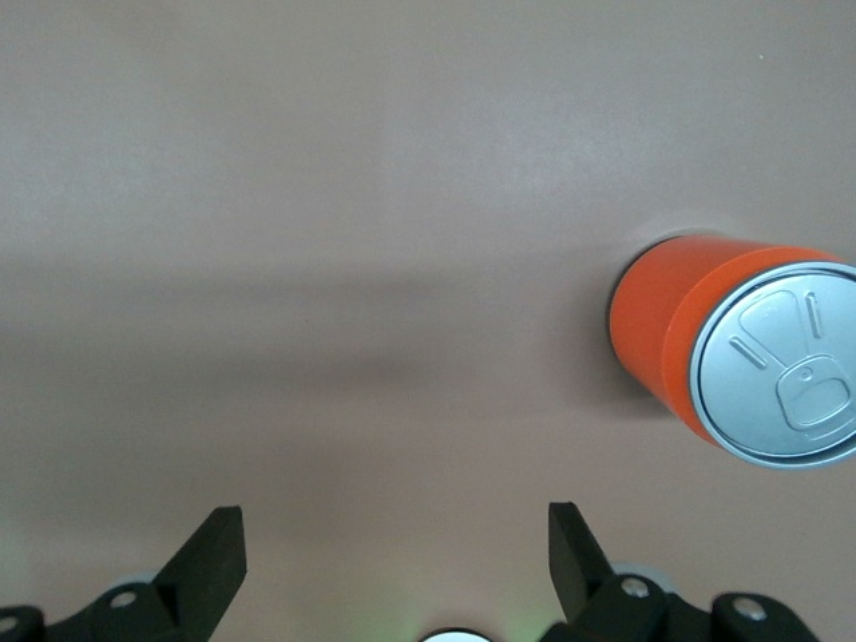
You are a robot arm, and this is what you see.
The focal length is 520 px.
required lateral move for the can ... right
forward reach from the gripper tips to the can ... 9.1 inches
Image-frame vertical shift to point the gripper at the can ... up
